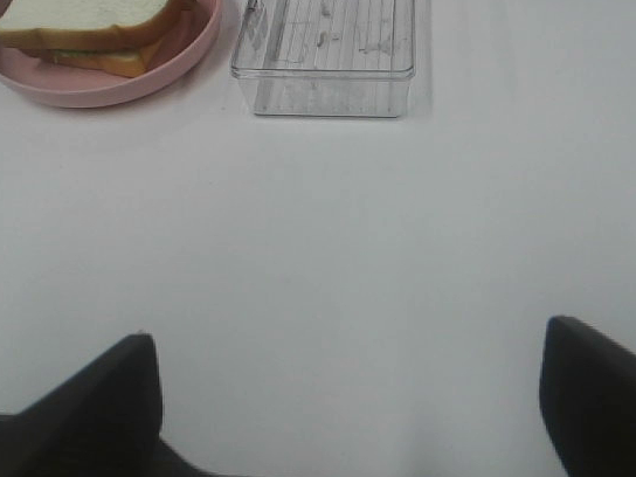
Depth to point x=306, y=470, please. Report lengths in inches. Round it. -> 12 in.
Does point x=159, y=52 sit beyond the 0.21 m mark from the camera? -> Yes.
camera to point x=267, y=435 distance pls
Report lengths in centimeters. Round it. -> 32 cm.
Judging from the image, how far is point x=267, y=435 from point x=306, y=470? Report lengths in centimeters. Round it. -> 3 cm.
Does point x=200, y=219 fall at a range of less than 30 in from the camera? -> Yes.
